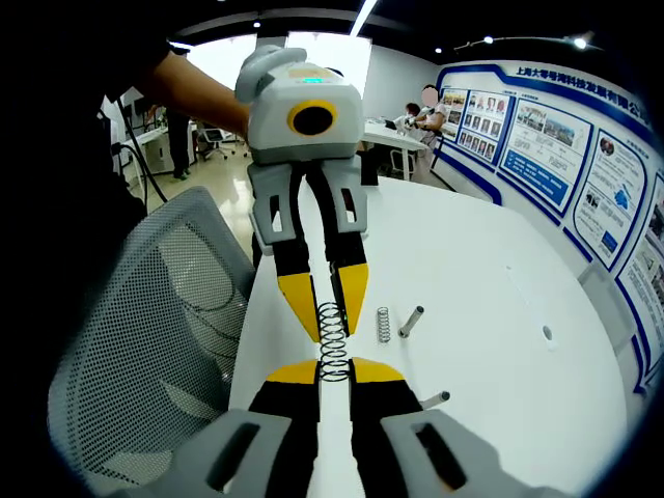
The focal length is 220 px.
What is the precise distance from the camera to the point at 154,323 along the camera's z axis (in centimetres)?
17.9

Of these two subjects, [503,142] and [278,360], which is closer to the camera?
[278,360]

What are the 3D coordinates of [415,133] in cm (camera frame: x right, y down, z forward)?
(98.6, -152.4, 226.4)

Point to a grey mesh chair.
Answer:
(146,332)

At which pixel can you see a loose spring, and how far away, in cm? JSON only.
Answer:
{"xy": [383, 325], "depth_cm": 28.5}

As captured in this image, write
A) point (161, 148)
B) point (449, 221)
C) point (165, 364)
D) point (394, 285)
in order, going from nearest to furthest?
point (165, 364), point (394, 285), point (449, 221), point (161, 148)

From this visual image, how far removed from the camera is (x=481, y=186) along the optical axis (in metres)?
2.449

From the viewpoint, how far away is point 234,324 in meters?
0.297

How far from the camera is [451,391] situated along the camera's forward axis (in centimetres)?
21.5

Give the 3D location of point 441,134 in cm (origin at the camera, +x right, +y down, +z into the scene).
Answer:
(123.2, -142.6, 204.3)

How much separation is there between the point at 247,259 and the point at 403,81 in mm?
4972

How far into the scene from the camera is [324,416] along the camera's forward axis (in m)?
0.188

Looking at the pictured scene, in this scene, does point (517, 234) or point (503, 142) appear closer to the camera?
point (517, 234)

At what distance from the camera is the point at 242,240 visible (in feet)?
5.471

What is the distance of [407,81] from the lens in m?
3.303

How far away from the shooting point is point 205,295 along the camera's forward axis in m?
0.262

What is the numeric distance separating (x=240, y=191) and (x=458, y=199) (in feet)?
7.522

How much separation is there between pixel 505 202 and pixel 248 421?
2.972 meters

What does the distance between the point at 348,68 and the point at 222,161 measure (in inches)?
120.88
